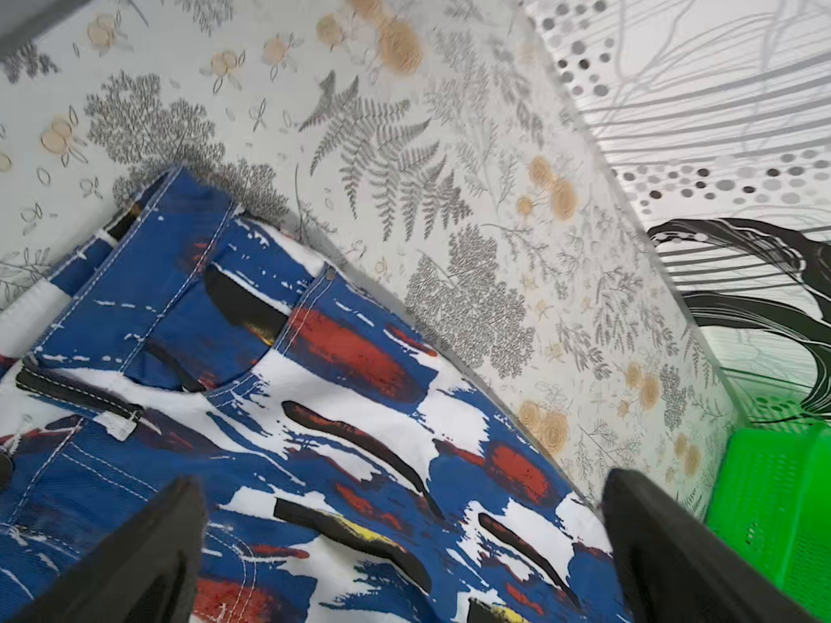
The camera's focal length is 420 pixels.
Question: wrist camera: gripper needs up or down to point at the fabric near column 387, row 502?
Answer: Down, in its own frame.

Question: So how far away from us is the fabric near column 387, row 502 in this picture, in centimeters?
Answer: The fabric near column 387, row 502 sits about 32.8 centimeters away.

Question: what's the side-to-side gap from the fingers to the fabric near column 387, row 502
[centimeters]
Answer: 0.9 centimeters to the left to line up with the fabric near column 387, row 502.

